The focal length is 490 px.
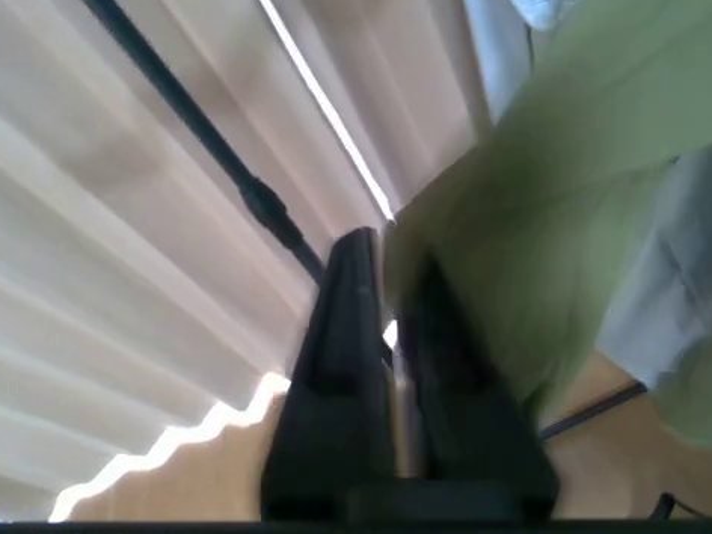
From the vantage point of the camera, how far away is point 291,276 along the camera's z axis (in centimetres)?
105.5

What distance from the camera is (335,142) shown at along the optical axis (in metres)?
0.84

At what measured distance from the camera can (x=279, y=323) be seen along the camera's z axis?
116.2 cm

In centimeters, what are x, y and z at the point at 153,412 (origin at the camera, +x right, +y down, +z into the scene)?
(-55.3, 39.5, 130.4)

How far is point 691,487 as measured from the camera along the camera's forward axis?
0.89 metres

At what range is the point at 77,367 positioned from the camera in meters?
1.07

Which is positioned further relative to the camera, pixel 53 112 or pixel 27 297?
pixel 27 297

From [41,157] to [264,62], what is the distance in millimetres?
361

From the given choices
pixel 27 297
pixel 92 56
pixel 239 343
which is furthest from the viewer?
pixel 239 343

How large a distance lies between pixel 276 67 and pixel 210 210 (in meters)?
0.29

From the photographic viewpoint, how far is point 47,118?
0.67m

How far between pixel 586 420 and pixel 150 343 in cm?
95.4

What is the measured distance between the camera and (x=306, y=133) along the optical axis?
812 mm

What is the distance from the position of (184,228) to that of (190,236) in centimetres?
2.1

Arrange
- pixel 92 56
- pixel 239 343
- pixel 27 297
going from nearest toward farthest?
pixel 92 56 < pixel 27 297 < pixel 239 343

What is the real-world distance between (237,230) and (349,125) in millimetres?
286

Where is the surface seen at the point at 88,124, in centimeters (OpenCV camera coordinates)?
(-39.0, -20.7, 69.6)

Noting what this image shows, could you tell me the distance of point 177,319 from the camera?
1.05 metres

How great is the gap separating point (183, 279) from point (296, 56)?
1.627 feet

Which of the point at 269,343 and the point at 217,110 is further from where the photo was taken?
the point at 269,343

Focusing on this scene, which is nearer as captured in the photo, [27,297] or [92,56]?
[92,56]

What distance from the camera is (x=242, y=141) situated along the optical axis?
785 mm

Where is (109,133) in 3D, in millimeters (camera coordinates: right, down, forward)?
(-368, -198, 714)
